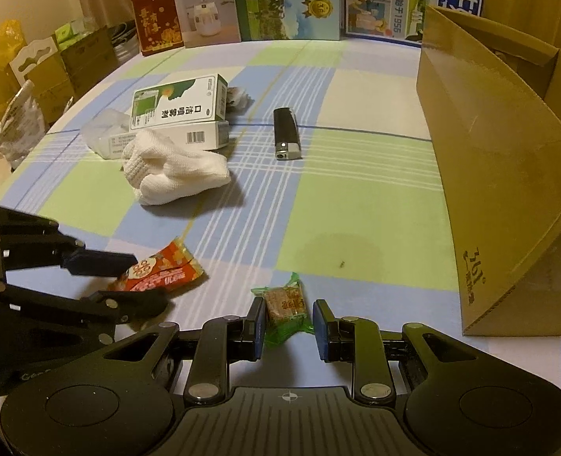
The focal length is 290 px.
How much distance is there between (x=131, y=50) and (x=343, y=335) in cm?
169.1

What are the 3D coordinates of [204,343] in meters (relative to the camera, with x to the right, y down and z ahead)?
(-0.022, 0.033, 0.078)

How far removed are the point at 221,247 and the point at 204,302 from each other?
45 millimetres

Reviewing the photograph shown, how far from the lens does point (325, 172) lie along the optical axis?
0.833ft

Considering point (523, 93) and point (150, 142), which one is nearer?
point (523, 93)

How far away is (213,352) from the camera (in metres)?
0.074

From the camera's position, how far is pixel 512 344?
0.451ft

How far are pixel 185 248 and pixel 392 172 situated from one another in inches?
7.28

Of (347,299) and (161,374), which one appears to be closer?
(161,374)

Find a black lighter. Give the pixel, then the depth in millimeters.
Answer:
(286,135), 281 millimeters

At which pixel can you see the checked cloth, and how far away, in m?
(369, 207), 0.224 m

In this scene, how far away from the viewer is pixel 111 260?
0.570 ft

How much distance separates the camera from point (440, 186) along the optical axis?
0.234 metres

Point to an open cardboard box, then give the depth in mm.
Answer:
[506,168], 115 mm

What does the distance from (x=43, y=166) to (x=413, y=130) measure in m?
0.504

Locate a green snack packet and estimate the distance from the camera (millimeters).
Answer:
(286,307), 145 millimeters

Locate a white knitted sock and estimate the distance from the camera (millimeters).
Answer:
(172, 176), 207 millimeters

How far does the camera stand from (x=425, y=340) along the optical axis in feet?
0.261

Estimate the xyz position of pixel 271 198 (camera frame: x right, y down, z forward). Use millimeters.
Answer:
(-7, -24, 239)

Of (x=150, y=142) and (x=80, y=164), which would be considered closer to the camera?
(x=150, y=142)

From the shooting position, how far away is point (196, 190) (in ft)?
0.727

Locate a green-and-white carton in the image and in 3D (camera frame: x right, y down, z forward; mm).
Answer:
(180, 117), at (-109, -121, 293)

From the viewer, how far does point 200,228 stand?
0.225m
